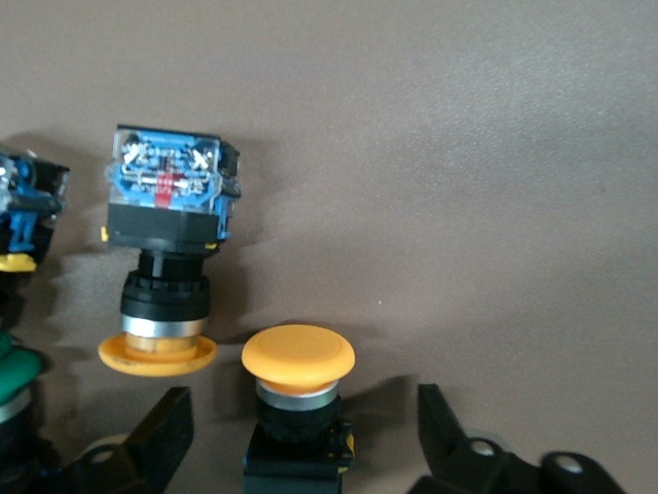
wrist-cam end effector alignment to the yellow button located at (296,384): 1 mm left and 19 mm up.
